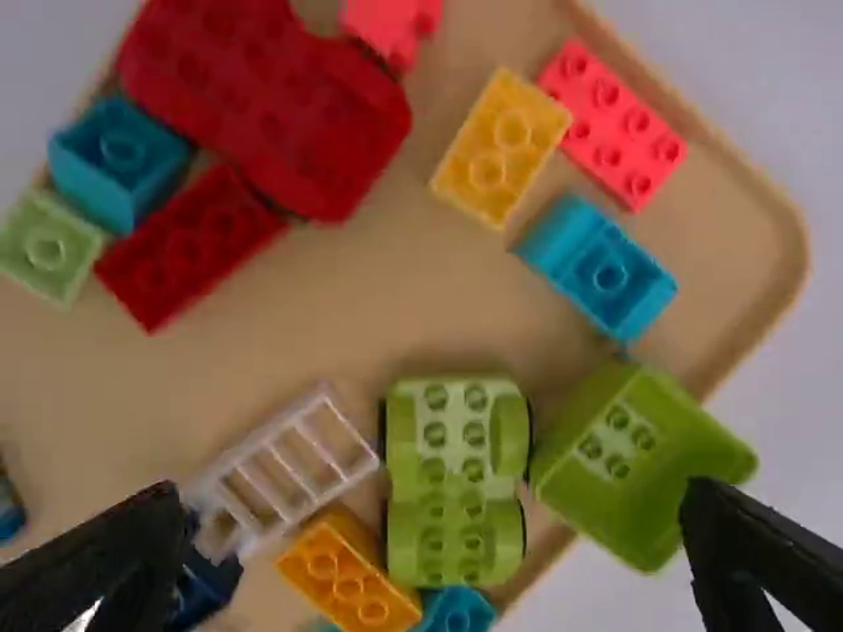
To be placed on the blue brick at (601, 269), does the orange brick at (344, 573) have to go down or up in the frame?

up

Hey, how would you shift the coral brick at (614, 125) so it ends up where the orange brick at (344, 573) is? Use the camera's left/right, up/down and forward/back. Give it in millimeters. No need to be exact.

108 millimeters to the left, 184 millimeters down and 20 millimeters forward

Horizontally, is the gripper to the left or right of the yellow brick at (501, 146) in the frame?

left

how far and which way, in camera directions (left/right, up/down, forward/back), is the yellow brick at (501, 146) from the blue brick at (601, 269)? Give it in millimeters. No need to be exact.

40 millimeters to the left, 43 millimeters up and 12 millimeters back

